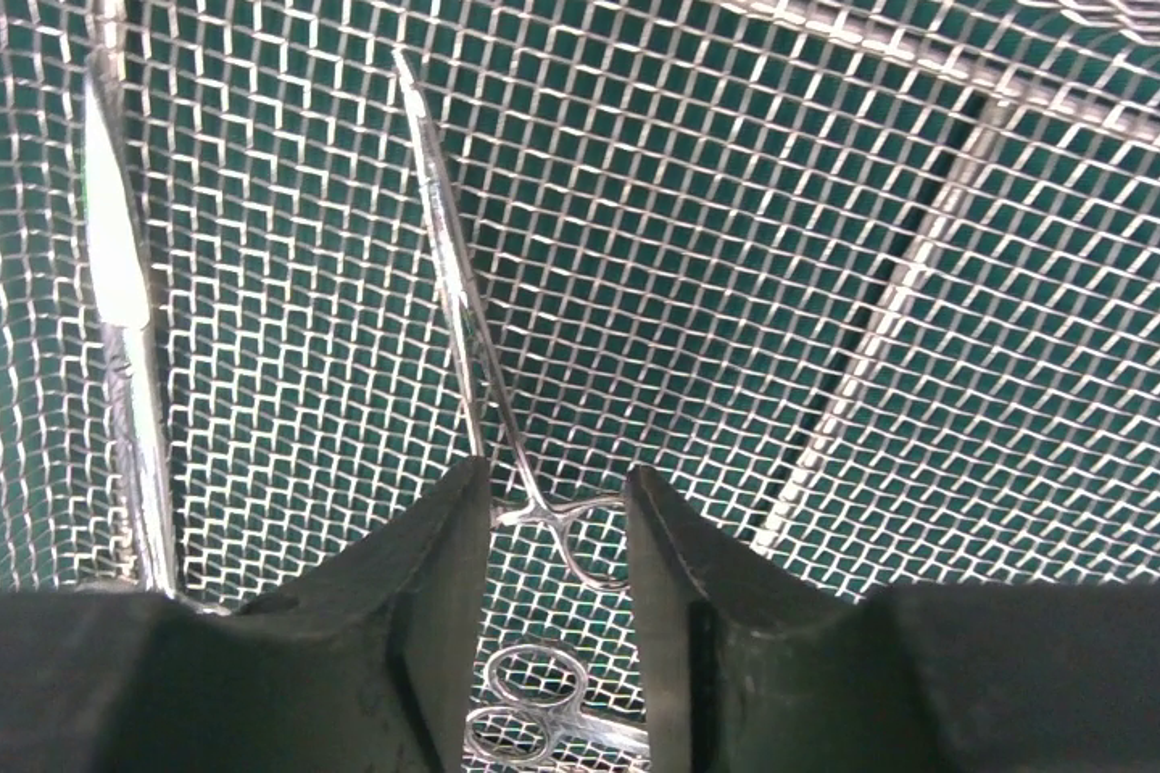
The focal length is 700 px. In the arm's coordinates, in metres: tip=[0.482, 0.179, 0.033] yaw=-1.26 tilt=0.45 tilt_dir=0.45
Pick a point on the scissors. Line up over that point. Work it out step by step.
Scissors: pixel (540, 511)
Spot straight below the gripper: (558, 453)
Error right in the picture ~ -0.005 m
Error up in the picture ~ -0.016 m
Picture right, in the arm's axes = (cos(yaw), sin(yaw)) = (cos(-1.26), sin(-1.26)) = (0.306, -0.952)
Picture up, in the arm's axes = (-sin(yaw), cos(yaw)) = (0.952, 0.306)
Move = error right * picture right + error up * picture up = -0.005 * (0.306, -0.952) + (-0.016) * (0.952, 0.306) = (-0.017, 0.000) m
Target = tip + move = (0.482, 0.179) + (-0.017, 0.000) = (0.465, 0.179) m
Distance to move = sqrt((-0.017)**2 + 0.000**2) = 0.017 m
Lined up before moving (within 0.02 m)? 0.017 < 0.02, so yes
